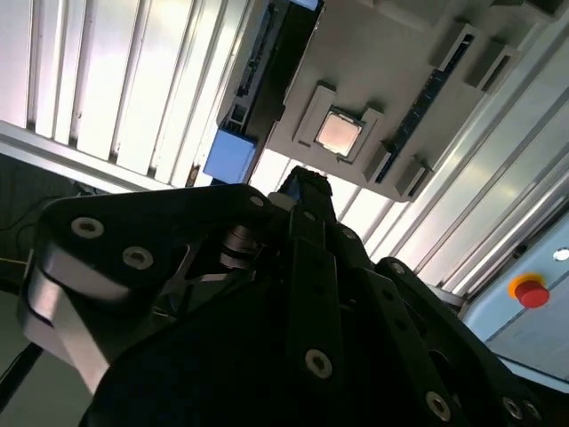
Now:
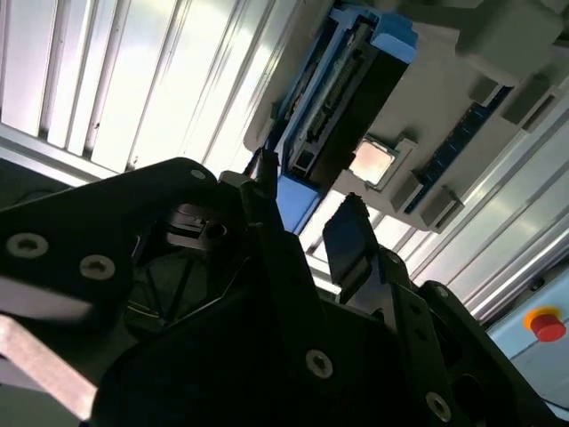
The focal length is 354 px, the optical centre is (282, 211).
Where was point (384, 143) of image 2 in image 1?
[350, 115]
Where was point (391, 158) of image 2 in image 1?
[358, 129]
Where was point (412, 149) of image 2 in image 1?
[377, 119]
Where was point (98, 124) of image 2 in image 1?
[80, 115]
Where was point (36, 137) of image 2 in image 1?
[24, 129]
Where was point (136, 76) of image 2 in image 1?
[111, 65]
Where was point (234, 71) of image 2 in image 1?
[201, 54]
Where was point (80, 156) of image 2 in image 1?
[66, 145]
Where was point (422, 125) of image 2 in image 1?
[387, 96]
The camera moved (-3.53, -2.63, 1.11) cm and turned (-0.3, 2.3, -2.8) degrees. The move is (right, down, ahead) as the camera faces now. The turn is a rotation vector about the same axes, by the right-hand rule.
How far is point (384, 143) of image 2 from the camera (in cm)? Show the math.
Match in image 1: (350, 115)
Lens distortion: small
Corrected for the turn = (350, 115) rotated by (0.3, -2.3, 2.8) degrees = (340, 117)
Parallax in x = 340 − 384 = -44 px
Pixels from centre = 340 − 282 = 58 px
Depth = (focal length × move right − pixels from centre × move ahead) / parallax = (354 × (-3.53) − 58 × 1.11) / (-44) = (-1249.62 − 64.38) / (-44) = -1314 / (-44) = 29.9 cm
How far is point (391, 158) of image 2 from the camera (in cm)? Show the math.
Match in image 1: (358, 129)
Lens distortion: small
Corrected for the turn = (358, 129) rotated by (0.3, -2.3, 2.8) degrees = (347, 131)
Parallax in x = 347 − 391 = -44 px
Pixels from centre = 347 − 282 = 65 px
Depth = (focal length × move right − pixels from centre × move ahead) / parallax = (354 × (-3.53) − 65 × 1.11) / (-44) = (-1249.62 − 72.15) / (-44) = -1321.77 / (-44) = 30.0 cm
